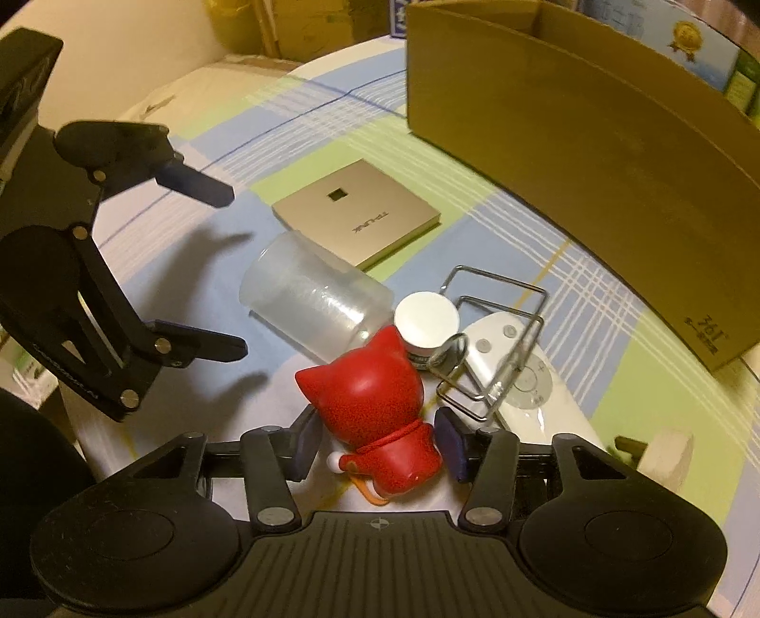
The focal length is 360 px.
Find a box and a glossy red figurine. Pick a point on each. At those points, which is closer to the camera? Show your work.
Box: at (618, 144), depth ≈ 14.9 cm
Glossy red figurine: at (368, 395), depth ≈ 11.9 cm
Compare the depths: 11.9 < 14.9
Closer to the camera: glossy red figurine
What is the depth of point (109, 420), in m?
0.172
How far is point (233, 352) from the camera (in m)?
0.155
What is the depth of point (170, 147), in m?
0.163
